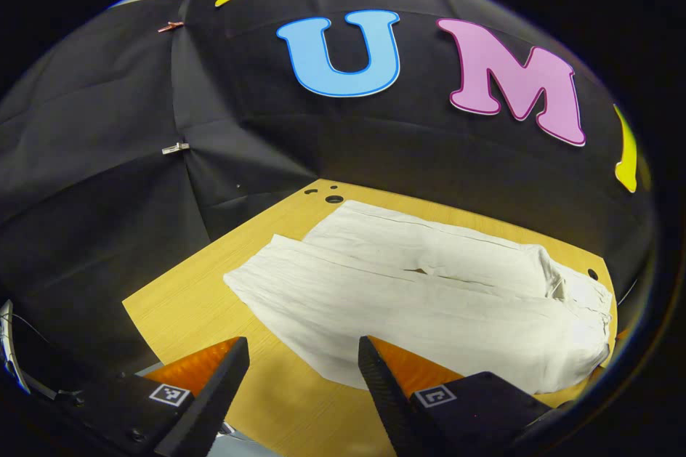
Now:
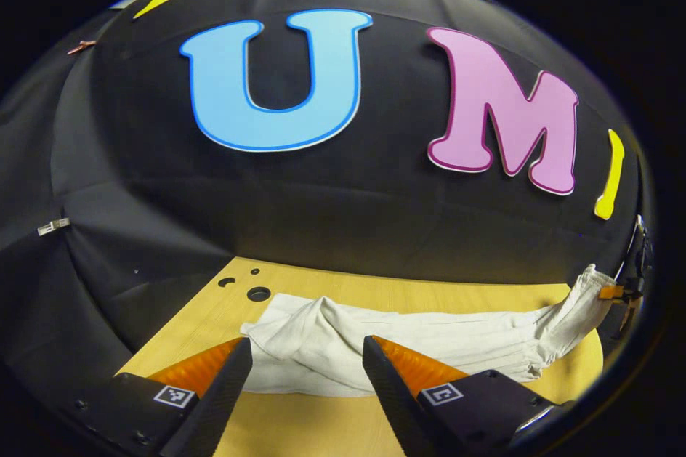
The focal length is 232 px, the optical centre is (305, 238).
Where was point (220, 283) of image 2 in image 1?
[305, 192]
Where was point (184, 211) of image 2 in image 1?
[282, 141]
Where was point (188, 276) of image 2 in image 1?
[280, 191]
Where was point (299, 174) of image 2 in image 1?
[367, 111]
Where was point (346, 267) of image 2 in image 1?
[404, 190]
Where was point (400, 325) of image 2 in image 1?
[439, 230]
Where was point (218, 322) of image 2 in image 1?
[295, 217]
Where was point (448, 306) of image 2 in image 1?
[483, 232]
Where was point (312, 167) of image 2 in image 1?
[375, 107]
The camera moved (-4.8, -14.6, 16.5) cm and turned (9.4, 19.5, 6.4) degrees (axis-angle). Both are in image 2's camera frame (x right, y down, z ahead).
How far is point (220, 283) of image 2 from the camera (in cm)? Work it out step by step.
In image 1: (305, 192)
Lens distortion: too large to triangulate
Estimated depth: about 51.8 cm
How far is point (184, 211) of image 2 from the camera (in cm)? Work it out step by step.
In image 1: (282, 141)
Lens distortion: too large to triangulate
Estimated depth: about 50.2 cm
